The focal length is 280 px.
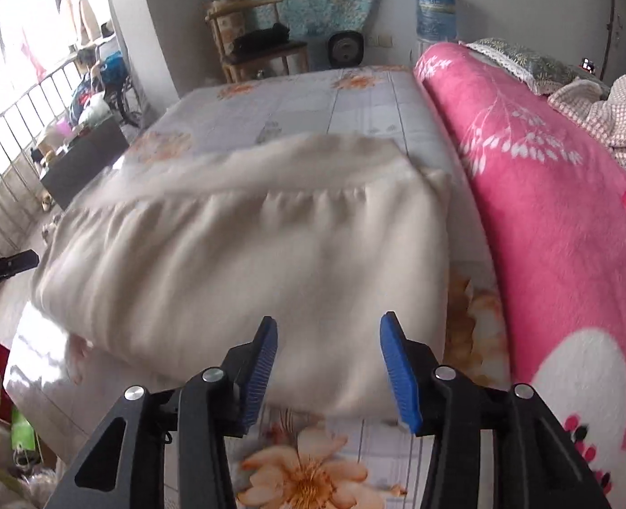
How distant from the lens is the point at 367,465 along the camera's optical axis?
0.12 meters

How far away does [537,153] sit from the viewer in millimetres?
217

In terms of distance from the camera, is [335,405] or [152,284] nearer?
[335,405]

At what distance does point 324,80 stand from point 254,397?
0.58 metres

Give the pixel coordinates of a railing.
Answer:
(19, 128)

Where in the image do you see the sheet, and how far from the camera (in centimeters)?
[311, 96], 44.0 centimeters

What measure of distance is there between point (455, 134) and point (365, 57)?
1.72m

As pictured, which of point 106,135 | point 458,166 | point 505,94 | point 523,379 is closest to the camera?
point 523,379

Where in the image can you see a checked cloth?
(608,105)

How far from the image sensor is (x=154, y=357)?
0.16m

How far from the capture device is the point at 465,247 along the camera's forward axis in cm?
18.9

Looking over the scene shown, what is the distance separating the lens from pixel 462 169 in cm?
26.1

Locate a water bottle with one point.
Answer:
[435, 11]

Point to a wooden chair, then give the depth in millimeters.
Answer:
[277,51], 1076 millimeters

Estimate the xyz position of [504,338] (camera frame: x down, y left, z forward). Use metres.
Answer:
(0.057, -0.128, 0.147)

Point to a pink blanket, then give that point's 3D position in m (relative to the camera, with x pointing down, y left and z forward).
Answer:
(555,209), at (-0.040, -0.212, 0.172)

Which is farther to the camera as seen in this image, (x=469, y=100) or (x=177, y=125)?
(x=177, y=125)

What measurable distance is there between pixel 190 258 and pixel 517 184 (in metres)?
0.30

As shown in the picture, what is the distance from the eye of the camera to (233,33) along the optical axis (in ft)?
4.31

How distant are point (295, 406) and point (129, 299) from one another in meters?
0.15

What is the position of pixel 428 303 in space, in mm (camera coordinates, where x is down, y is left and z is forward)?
(28, -64, 144)

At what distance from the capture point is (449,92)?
0.37m

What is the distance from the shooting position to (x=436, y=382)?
0.07 m
